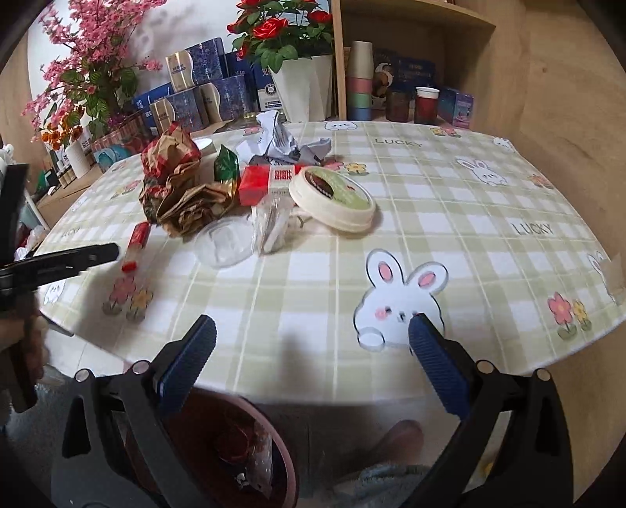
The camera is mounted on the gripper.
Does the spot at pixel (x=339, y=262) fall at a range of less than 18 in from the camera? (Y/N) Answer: Y
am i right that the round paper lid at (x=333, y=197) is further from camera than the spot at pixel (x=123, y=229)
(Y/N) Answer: N
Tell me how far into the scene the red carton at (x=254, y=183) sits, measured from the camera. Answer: 10.0 in
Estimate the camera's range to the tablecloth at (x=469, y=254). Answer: 7.9 in
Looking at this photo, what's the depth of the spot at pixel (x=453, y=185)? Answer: 11.4 in
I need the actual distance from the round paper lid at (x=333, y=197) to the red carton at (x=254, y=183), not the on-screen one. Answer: 3.8 in
